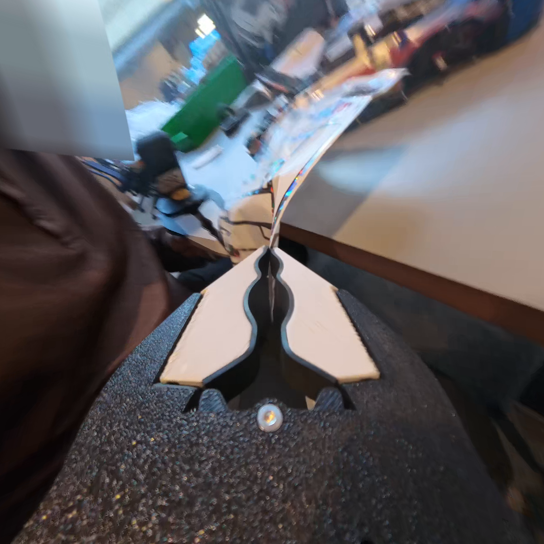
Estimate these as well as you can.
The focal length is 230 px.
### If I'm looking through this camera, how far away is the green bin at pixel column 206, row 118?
approx. 70.0 cm

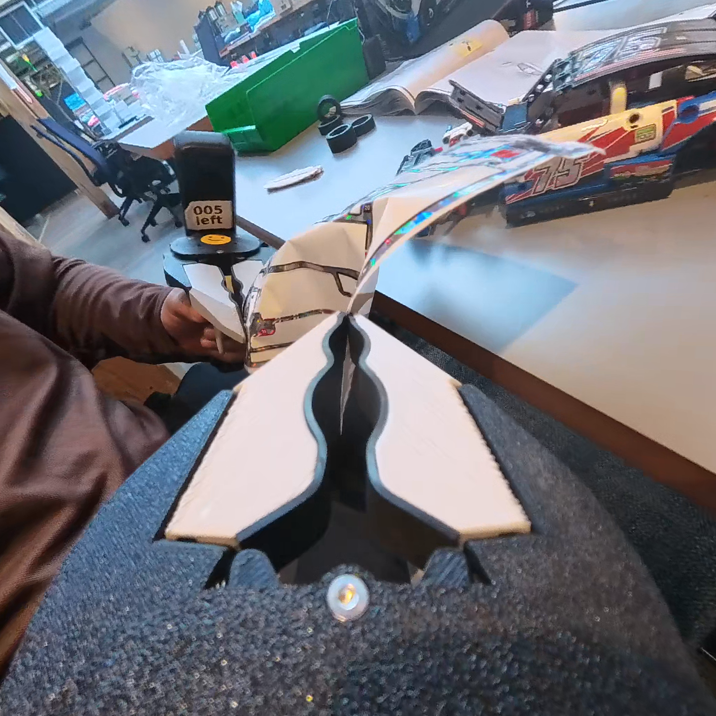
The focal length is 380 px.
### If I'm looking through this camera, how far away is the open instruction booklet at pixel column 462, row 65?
approx. 54.2 cm

